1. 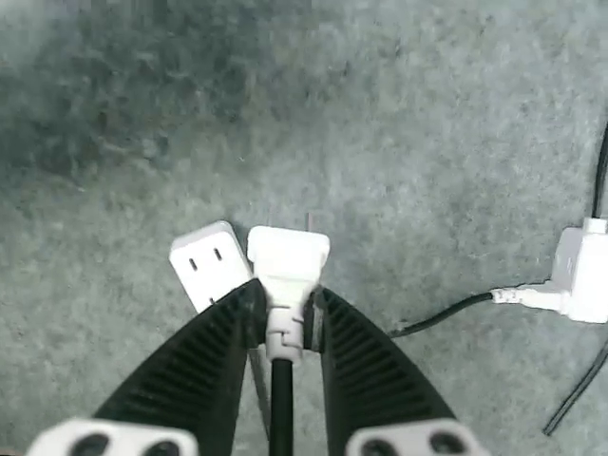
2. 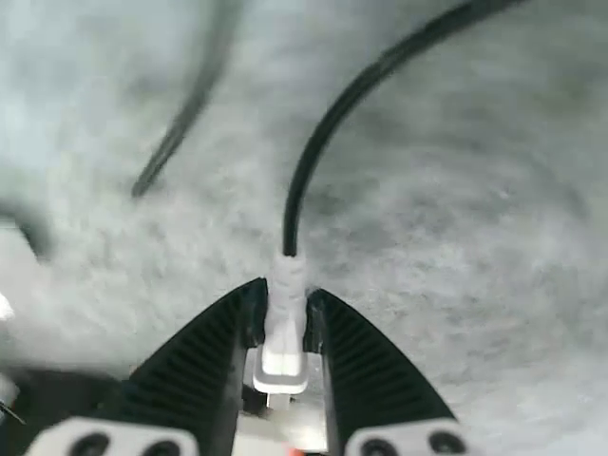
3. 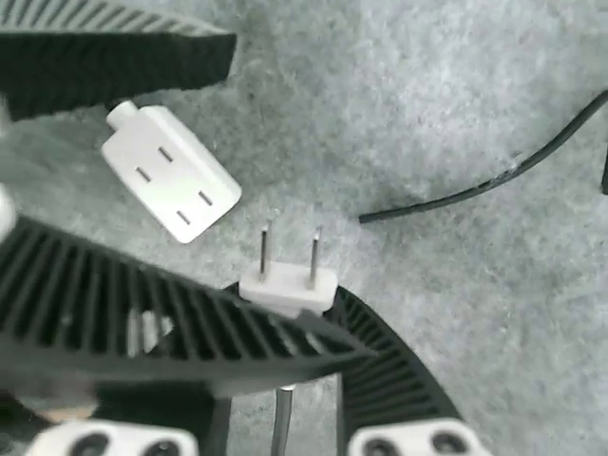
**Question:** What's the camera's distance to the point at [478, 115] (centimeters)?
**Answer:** 17.9

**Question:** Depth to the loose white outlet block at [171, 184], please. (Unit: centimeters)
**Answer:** 16.4

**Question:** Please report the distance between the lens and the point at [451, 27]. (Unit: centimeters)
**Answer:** 16.7

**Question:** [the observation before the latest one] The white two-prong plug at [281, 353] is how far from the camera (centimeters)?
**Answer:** 12.7

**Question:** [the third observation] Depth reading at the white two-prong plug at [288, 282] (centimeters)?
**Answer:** 10.8

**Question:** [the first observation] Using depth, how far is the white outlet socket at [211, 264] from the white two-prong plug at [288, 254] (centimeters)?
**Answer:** 7.8

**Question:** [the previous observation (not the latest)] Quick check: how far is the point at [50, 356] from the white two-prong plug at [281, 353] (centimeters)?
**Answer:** 17.8

